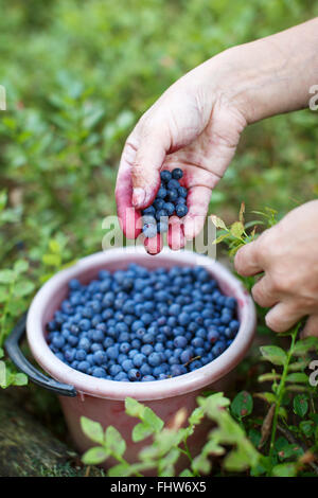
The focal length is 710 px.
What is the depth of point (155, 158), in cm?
68.3
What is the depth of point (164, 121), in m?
0.710
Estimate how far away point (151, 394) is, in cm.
66.9
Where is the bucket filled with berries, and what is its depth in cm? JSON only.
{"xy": [138, 336], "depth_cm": 76.3}
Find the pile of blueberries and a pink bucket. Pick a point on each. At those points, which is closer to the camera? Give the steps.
Pile of blueberries: at (142, 323), depth ≈ 77.5 cm
Pink bucket: at (149, 392), depth ≈ 66.9 cm
Compare the depths: 66.9 < 77.5
Closer: pink bucket
